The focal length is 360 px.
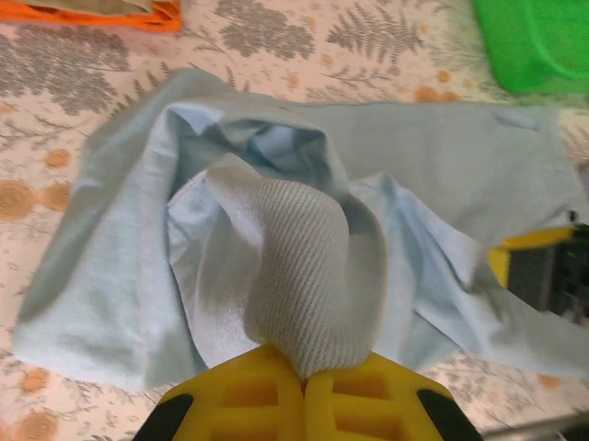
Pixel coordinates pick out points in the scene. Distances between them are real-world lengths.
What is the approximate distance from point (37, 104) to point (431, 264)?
1.460 ft

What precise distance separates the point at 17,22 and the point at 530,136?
67.7cm

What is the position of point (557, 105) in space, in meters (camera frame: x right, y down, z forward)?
(0.429, -0.192, 0.586)

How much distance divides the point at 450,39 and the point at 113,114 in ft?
1.609

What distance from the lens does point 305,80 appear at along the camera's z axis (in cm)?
45.0

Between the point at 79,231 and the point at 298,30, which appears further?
the point at 298,30

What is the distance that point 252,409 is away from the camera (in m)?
0.060

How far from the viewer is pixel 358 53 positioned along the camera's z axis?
0.485m

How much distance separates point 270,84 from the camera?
1.426ft

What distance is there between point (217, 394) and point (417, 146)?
0.470 meters

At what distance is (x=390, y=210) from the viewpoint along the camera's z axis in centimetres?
39.3

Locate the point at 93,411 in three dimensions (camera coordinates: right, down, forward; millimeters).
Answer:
(-179, 167, 311)

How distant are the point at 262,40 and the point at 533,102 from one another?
0.442 meters

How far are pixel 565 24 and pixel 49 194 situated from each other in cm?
83.8

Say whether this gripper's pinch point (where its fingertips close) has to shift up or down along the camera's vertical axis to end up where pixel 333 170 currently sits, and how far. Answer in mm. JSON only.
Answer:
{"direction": "up", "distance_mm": 75}

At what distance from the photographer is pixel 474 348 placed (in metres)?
0.403

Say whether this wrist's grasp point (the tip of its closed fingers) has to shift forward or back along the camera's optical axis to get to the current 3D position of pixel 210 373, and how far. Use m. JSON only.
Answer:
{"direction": "back", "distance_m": 0.022}

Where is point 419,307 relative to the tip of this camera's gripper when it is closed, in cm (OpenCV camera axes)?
(14.2, 6.8, 33.0)

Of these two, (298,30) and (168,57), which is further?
(298,30)

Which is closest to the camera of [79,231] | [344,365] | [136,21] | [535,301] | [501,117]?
[344,365]

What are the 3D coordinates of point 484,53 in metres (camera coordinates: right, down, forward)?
(0.295, -0.265, 0.560)

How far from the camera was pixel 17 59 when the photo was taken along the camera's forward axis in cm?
35.5

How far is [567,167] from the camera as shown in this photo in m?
0.560

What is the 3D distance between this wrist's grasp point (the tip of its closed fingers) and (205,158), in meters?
0.226

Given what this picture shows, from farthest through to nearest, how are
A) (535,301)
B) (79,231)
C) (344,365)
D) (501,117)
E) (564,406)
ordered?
(501,117) > (564,406) > (79,231) > (535,301) > (344,365)

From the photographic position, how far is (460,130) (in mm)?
509

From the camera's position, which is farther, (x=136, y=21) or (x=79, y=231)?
(x=136, y=21)
